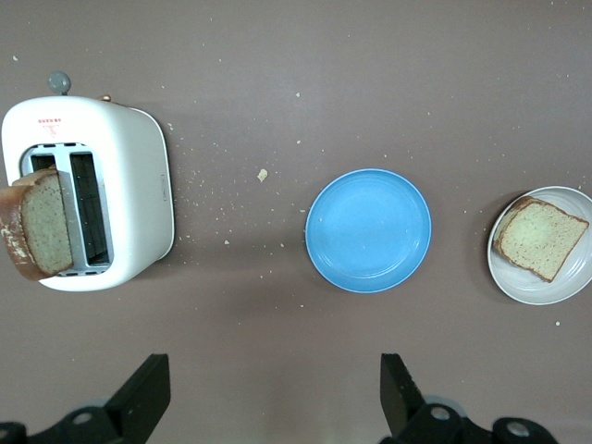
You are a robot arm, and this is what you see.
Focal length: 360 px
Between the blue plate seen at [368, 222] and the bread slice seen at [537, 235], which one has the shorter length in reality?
bread slice
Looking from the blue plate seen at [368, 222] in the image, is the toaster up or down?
up
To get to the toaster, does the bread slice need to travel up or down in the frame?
up
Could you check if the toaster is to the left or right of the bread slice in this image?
left
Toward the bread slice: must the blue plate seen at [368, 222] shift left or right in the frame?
right
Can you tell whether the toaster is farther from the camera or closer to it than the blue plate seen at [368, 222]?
closer
